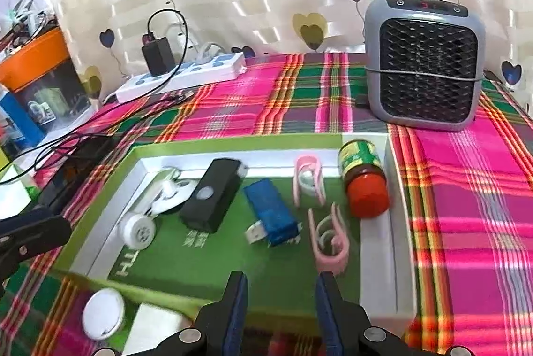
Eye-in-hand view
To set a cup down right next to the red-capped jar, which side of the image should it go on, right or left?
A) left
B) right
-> B
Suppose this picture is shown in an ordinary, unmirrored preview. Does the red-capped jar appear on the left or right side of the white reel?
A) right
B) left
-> A
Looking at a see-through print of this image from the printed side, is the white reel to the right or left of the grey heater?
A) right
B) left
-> B
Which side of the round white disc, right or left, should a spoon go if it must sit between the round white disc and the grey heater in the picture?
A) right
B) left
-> A
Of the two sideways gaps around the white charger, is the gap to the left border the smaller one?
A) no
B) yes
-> B
